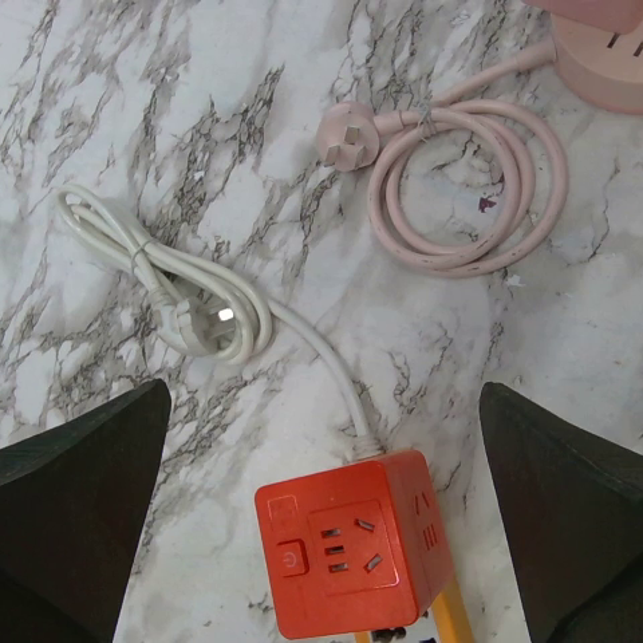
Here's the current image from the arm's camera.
Input: How far sideways must you move the gripper to be aligned with the orange block-shaped power strip? I need it in millimetres. Reply in plain English.
Output: Roughly 10mm right.
Input: If I'm looking through this camera, how far away is the orange block-shaped power strip? I need it in millimetres. Reply in plain English.
Output: 195mm or so.
